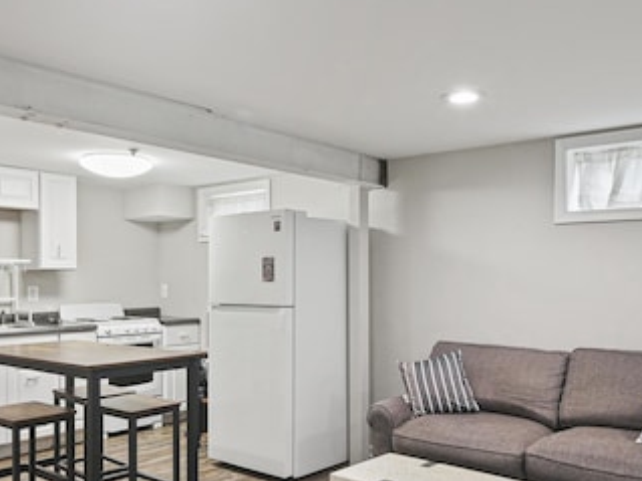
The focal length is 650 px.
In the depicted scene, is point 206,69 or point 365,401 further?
point 365,401

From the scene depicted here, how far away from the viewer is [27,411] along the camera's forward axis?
10.7 ft

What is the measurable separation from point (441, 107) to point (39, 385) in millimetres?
3602

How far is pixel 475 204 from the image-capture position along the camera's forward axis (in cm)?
446

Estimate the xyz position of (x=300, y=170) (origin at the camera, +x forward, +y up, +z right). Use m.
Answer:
(4.18, 0.43, -0.12)

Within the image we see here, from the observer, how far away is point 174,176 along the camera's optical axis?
19.0 ft

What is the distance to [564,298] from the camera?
4.03m

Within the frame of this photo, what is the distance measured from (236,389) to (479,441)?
72.4 inches

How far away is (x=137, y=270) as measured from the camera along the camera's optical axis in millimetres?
6586

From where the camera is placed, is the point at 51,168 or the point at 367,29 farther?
the point at 51,168

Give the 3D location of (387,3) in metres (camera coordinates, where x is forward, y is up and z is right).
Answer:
(2.18, 0.75, 0.22)

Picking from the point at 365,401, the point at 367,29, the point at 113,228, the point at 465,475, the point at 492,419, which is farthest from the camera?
the point at 113,228

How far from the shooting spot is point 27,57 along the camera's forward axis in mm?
2717

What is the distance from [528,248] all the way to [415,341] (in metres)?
1.07

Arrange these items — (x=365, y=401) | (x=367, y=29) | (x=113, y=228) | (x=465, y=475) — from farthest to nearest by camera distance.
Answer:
(x=113, y=228), (x=365, y=401), (x=465, y=475), (x=367, y=29)

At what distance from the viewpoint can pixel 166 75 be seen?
2.96 meters

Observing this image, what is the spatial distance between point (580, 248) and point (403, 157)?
1467 mm

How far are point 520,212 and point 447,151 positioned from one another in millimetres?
691

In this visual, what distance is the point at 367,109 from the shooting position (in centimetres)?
350

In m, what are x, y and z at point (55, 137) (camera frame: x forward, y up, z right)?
(4.26, 0.63, -1.68)

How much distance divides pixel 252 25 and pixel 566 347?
2.78m

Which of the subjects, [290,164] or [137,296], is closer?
[290,164]

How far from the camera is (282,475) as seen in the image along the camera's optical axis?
4.17m
